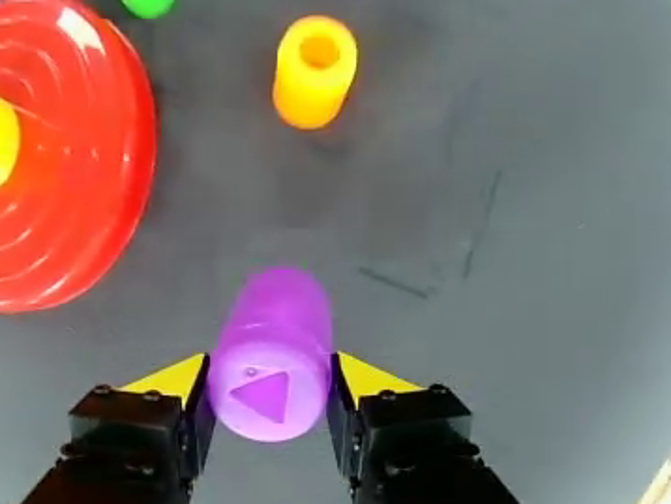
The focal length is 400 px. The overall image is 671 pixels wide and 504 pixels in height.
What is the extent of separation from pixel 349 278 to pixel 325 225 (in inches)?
1.07

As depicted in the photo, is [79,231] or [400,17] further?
[400,17]

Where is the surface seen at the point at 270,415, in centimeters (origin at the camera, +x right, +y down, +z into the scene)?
(-1.3, 3.6, 8.1)

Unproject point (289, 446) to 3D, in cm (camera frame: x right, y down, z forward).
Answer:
(-2.1, 10.4, 19.2)

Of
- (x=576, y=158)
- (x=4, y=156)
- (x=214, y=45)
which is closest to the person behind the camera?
(x=4, y=156)

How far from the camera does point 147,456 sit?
6.7 centimetres

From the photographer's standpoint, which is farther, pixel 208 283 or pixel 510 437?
pixel 510 437

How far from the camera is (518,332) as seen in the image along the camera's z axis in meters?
0.203

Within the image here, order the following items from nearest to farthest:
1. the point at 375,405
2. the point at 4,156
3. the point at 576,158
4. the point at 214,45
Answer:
1. the point at 375,405
2. the point at 4,156
3. the point at 214,45
4. the point at 576,158

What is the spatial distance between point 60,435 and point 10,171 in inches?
6.08

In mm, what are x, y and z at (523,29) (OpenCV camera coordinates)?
(114, -124, 185)

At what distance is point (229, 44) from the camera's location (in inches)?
6.49

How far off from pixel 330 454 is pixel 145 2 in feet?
0.819

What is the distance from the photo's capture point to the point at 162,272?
17.4cm

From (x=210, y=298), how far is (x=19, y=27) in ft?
0.562

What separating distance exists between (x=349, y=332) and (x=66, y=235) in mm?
138

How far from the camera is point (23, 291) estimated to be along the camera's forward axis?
142 mm

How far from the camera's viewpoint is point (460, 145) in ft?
0.613

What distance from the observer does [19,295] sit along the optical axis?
0.465 feet

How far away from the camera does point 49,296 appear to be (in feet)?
0.483

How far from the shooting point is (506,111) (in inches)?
7.42

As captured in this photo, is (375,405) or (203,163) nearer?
(375,405)

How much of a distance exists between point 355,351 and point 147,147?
138 mm
